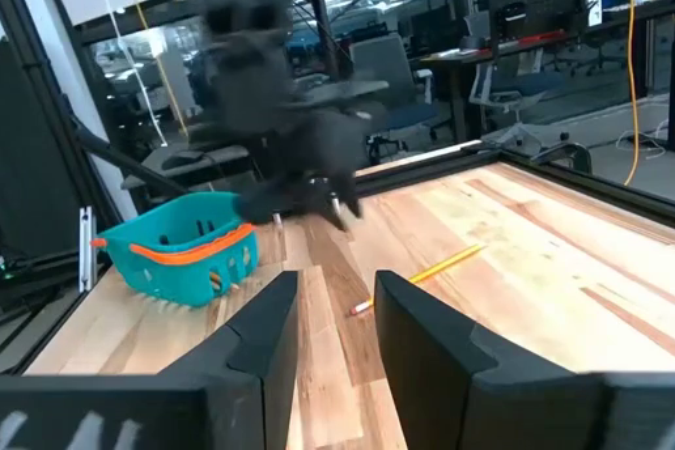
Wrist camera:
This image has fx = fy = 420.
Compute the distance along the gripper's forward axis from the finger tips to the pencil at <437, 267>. 32.8 centimetres.
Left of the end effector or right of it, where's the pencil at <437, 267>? Right.
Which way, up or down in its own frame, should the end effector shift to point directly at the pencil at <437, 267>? Down.
